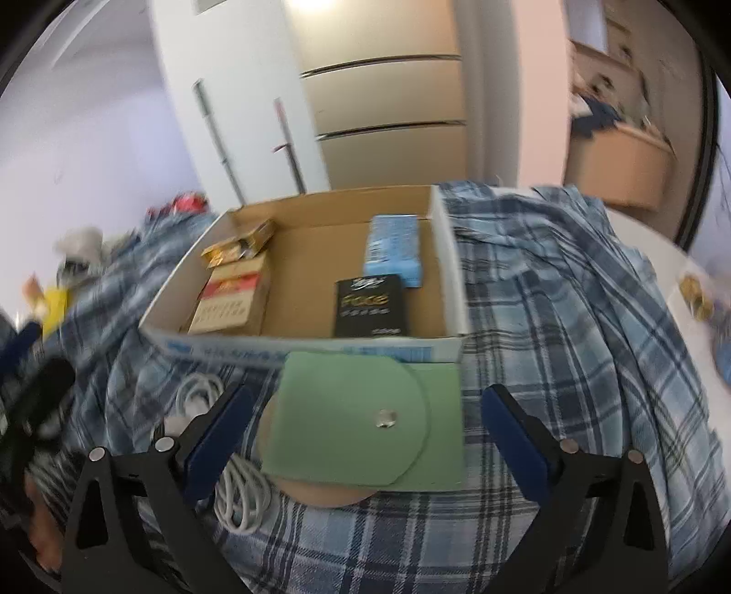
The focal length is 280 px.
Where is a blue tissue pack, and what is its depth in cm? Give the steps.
Pixel: (392, 248)
Edge pixels: (366, 251), (418, 251)
Size in the image = 418 − 366 = 52 px
Actual size ≈ 4.1 cm
Depth = focal length × actual size / size in the image = 280 × 4.1 / 52 = 22.1 cm
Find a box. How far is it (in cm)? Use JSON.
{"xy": [315, 248], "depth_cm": 27.3}
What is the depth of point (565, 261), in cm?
19.5
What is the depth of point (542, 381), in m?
0.145
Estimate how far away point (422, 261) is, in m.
0.238
